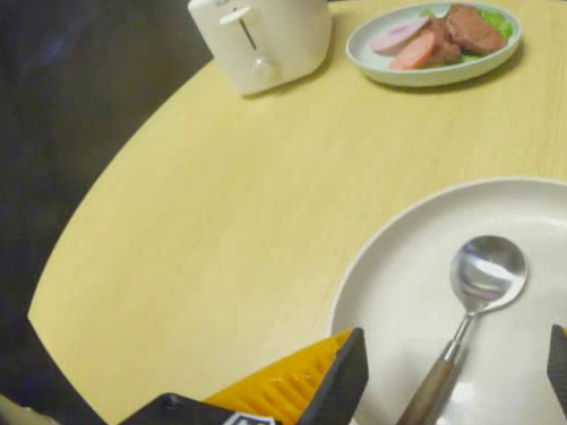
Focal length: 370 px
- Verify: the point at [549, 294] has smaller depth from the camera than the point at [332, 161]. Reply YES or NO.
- YES
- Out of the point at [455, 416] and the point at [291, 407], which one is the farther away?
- The point at [455, 416], it's more distant.
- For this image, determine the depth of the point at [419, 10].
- Roughly 427 mm.
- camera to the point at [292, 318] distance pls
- Somewhere near 253 mm.
